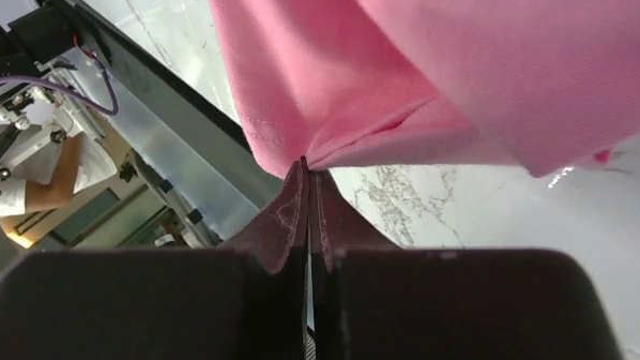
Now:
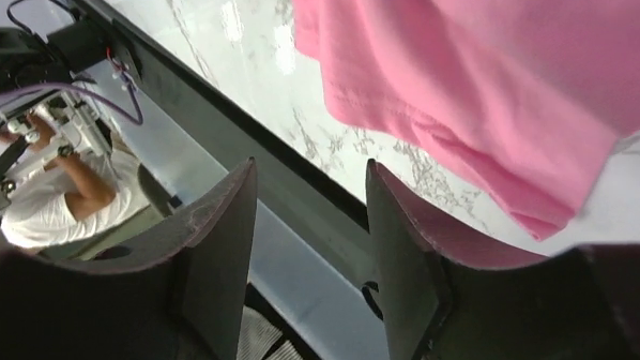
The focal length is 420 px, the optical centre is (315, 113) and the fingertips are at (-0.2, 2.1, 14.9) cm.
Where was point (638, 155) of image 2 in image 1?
[617, 174]
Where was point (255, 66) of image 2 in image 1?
[210, 56]
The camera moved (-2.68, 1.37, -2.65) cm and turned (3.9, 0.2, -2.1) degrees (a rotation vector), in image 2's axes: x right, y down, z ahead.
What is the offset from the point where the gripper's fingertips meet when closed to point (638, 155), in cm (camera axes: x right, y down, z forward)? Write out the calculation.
Match in image 1: (617, 174)
Lens distortion: small
Without the rotation = (617, 174) rotated by (-3.9, -0.2, 2.1) degrees = (616, 215)
Parallax in y = 215 - 155 = 60 px
Pixels from centre = 215 - 113 = 102 px
Depth = (focal length * move down - pixels from centre * move ahead) / parallax = (420 * 1.37 - 102 * (-2.65)) / 60 = (575.4 - (-270.3)) / 60 = 845.7 / 60 = 14.1 cm
Right of the camera ≈ 11.0 cm
Down from the camera ≈ 1.4 cm
Offset = (right, down, depth) - fingertips = (11.0, 1.4, 14.1) - (-0.2, 2.1, 14.9) = (11.2, -0.7, -0.8) cm
Is that point where the fingertips would close? no
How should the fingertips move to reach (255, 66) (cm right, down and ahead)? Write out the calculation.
Match in image 1: (210, 56)
Lens distortion: small
Without the rotation = (210, 56) rotated by (-3.9, -0.2, 2.1) degrees = (211, 81)
Parallax in x = 211 - 255 = -44 px
Pixels from centre = 211 - 315 = -104 px
Depth = (focal length * move right - pixels from centre * move ahead) / parallax = (420 * (-2.68) - (-104) * (-2.65)) / (-44) = (-1125.6 - 275.6) / (-44) = -1401.2 / (-44) = 31.8 cm
Right of the camera = (x - centre x) * depth / focal length = (255 - 315) * 31.8 / 420 = -4.5 cm
Down from the camera = (y - centre y) * depth / focal length = (66 - 113) * 31.8 / 420 = -3.6 cm
Offset = (right, down, depth) - fingertips = (-4.5, -3.6, 31.8) - (-0.2, 2.1, 14.9) = (-4.3, -5.7, 16.9) cm
Is that point where the fingertips would close? no
